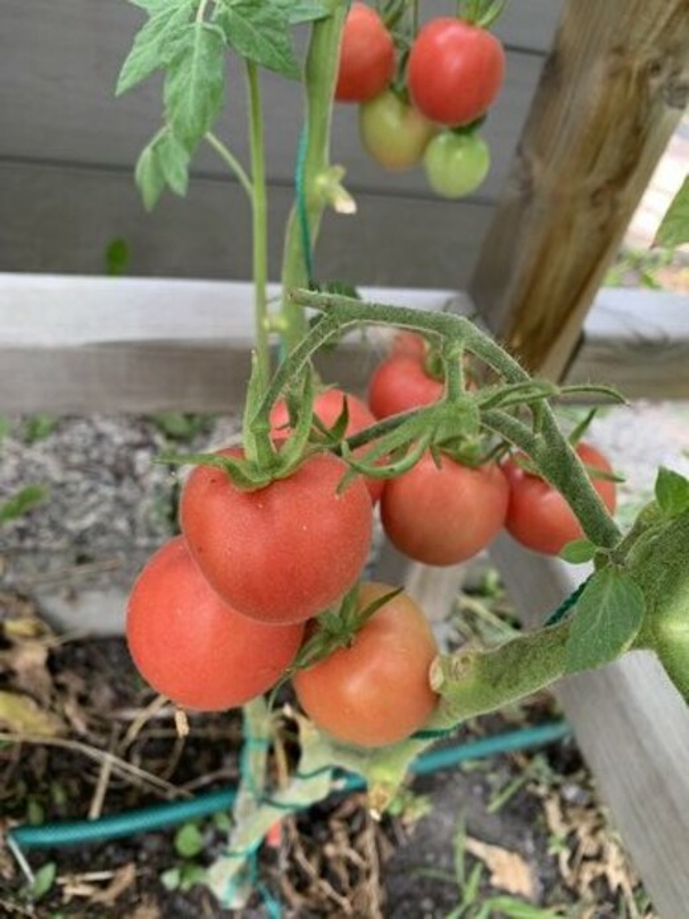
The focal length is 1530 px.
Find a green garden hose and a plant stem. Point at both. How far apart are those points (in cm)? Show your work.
Green garden hose: pixel (227, 797), depth: about 102.1 cm
Plant stem: pixel (504, 365), depth: about 57.2 cm
Difference across the image: about 29.5 cm
Depth difference = 102.1 - 57.2 = 44.9 cm
Total distance = sqrt(difference across the image^2 + depth difference^2) = sqrt(29.5^2 + 44.9^2) = 53.7 cm
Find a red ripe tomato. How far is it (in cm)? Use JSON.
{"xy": [278, 537], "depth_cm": 55.7}
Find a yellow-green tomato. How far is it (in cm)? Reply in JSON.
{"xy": [394, 131], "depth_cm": 83.0}
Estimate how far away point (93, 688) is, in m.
1.09
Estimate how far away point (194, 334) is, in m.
0.88
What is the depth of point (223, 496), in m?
0.56
